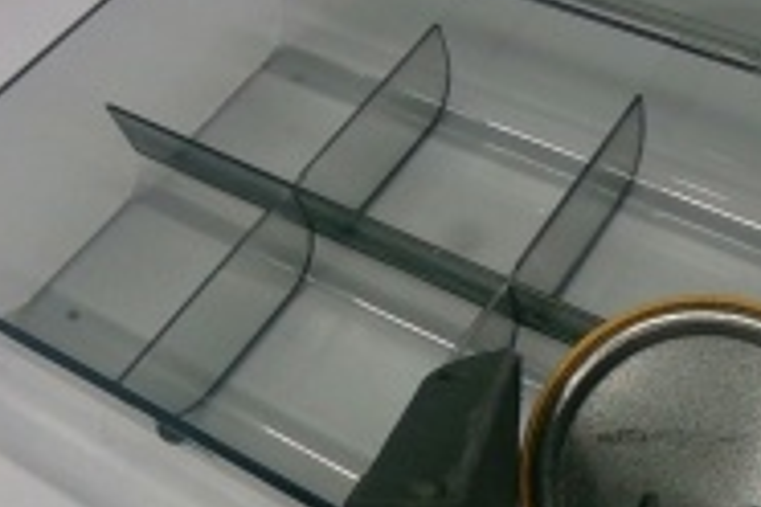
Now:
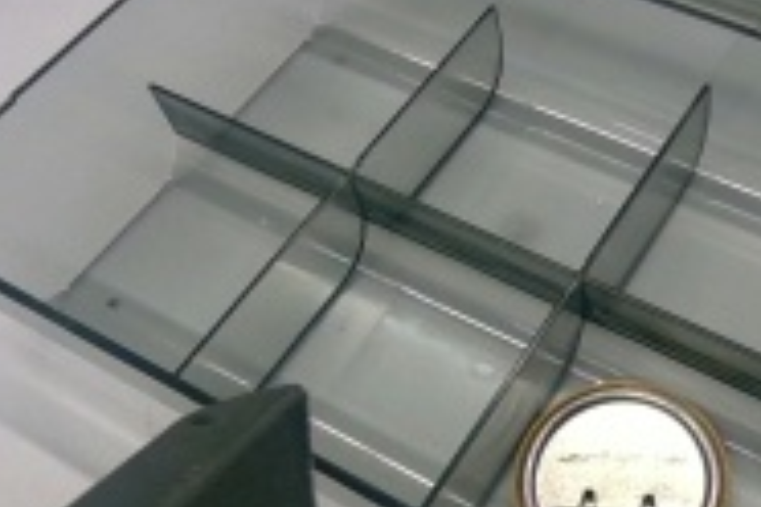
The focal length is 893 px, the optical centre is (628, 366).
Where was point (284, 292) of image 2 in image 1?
[232, 301]
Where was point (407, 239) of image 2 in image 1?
[355, 250]
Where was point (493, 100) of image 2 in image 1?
[442, 115]
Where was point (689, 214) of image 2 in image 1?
[628, 222]
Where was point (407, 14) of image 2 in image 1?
[363, 33]
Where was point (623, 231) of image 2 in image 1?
[556, 236]
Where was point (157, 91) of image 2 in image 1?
[115, 112]
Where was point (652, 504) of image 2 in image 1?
hidden
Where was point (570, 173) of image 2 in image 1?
[513, 184]
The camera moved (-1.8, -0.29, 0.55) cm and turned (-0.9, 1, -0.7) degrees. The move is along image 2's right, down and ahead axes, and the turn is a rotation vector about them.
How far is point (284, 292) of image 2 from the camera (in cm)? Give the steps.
In image 1: (232, 301)
Lens distortion: small
Corrected for the turn = (232, 301) rotated by (0.9, -1, 0.7) degrees = (214, 281)
Shift in x = 214 - 284 = -70 px
Pixels from centre = 214 - 628 = -414 px
Depth = (focal length × move right - pixels from centre × move ahead) / shift = (893 × (-1.8) - (-414) × 0.55) / (-70) = (-1607.4 - (-227.7)) / (-70) = -1379.7 / (-70) = 19.7 cm
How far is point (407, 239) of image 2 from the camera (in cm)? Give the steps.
In image 1: (355, 250)
Lens distortion: small
Corrected for the turn = (355, 250) rotated by (0.9, -1, 0.7) degrees = (339, 232)
Shift in x = 339 - 407 = -68 px
Pixels from centre = 339 - 628 = -289 px
Depth = (focal length × move right - pixels from centre × move ahead) / shift = (893 × (-1.8) - (-289) × 0.55) / (-68) = (-1607.4 - (-158.95)) / (-68) = -1448.45 / (-68) = 21.3 cm
